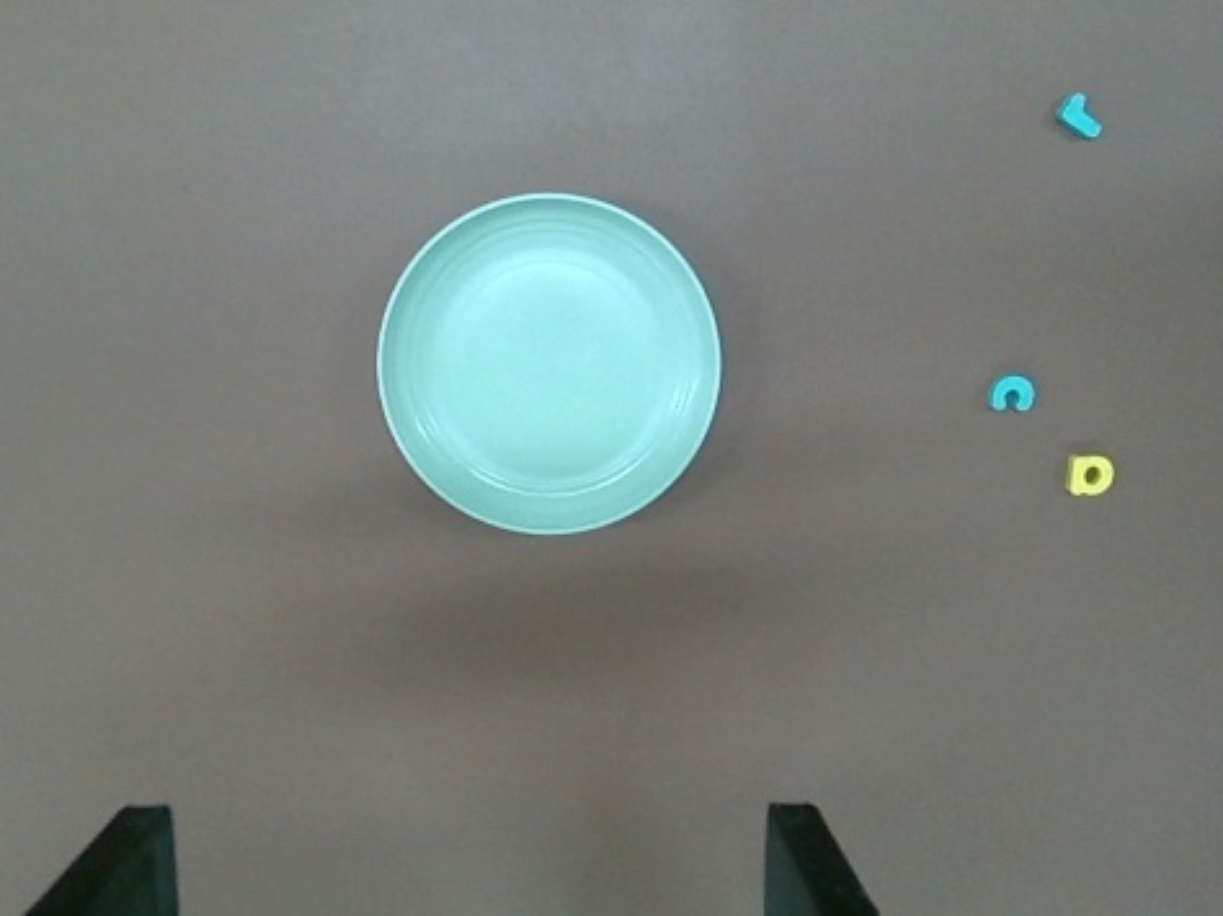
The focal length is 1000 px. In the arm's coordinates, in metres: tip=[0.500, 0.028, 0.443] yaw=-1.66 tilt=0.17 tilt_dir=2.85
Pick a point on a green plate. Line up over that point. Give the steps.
Green plate: pixel (548, 334)
Spot straight below the gripper: (543, 367)
Gap right in the picture ≈ 0.003 m
Gap up in the picture ≈ 0.020 m
Picture right, in the arm's axes = (cos(yaw), sin(yaw)) = (cos(-1.66), sin(-1.66)) = (-0.089, -0.996)
Picture up, in the arm's axes = (-sin(yaw), cos(yaw)) = (0.996, -0.089)
Move = gap right · picture right + gap up · picture up = 0.003 · (-0.089, -0.996) + 0.020 · (0.996, -0.089) = (0.020, -0.005) m
Target = tip + move = (0.500, 0.028) + (0.020, -0.005) = (0.520, 0.023) m
Length of the move = √(0.020² + (-0.005)²) = 0.021 m
Lined up already (within 0.02 m)? 0.021 ≥ 0.02, so no
